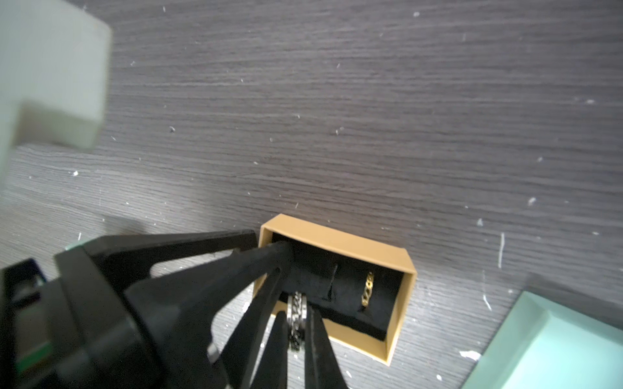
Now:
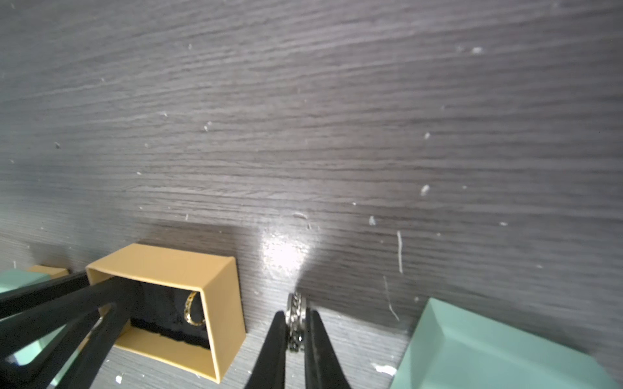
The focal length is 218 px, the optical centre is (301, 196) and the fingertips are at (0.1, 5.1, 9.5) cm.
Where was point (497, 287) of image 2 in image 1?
[584, 285]
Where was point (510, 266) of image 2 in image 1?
[597, 268]
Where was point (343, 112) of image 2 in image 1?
[470, 133]
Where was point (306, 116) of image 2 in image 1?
[436, 133]
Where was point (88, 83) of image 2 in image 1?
[224, 81]
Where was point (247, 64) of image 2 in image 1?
[390, 87]
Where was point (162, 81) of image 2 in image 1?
[302, 89]
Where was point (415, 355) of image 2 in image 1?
[509, 339]
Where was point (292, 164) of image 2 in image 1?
[414, 170]
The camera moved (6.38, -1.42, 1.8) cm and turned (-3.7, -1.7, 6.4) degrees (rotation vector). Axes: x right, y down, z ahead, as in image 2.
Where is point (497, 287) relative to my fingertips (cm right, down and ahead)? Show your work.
Match in image 1: (584, 285)
Lens distortion: small
Corrected for the turn = (584, 285) rotated by (3.7, 1.7, -6.4) degrees = (604, 239)
Parallax in x = 604 - 497 = 107 px
Pixels from centre = 604 - 301 = 303 px
Depth = (focal length * move right - pixels from centre * move ahead) / parallax = (218 * 6.38 - 303 * 1.8) / 107 = (1390.84 - 545.4) / 107 = 845.44 / 107 = 7.9 cm
Right of the camera ≈ 7.1 cm
Down from the camera ≈ 3.1 cm
From the fingertips = (right, down, depth) - fingertips = (7.1, 3.1, 7.9) - (0.1, 5.1, 9.5) = (7.0, -2.0, -1.6) cm
Between the fingers? no
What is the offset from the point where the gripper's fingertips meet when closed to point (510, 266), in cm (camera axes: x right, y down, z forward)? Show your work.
Match in image 1: (597, 268)
Lens distortion: small
Corrected for the turn = (597, 268) rotated by (3.7, 1.7, -6.4) degrees = (617, 221)
Parallax in x = 617 - 510 = 107 px
Pixels from centre = 617 - 301 = 316 px
Depth = (focal length * move right - pixels from centre * move ahead) / parallax = (218 * 6.38 - 316 * 1.8) / 107 = (1390.84 - 568.8) / 107 = 822.04 / 107 = 7.7 cm
Right of the camera ≈ 7.4 cm
Down from the camera ≈ 2.3 cm
From the fingertips = (right, down, depth) - fingertips = (7.4, 2.3, 7.7) - (0.1, 5.1, 9.5) = (7.3, -2.8, -1.8) cm
Between the fingers? no
